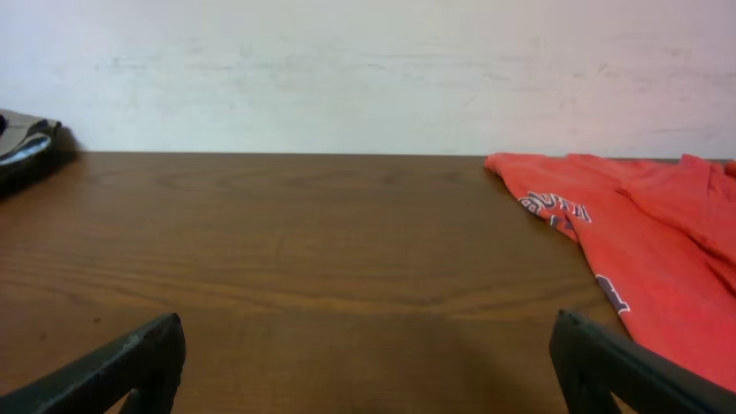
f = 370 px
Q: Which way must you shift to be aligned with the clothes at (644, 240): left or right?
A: right
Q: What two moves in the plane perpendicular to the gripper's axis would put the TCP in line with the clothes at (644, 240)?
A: 29.5 centimeters right; 12.6 centimeters down
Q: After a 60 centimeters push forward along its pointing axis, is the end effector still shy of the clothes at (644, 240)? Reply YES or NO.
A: NO
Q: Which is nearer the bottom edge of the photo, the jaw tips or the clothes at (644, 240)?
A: the jaw tips
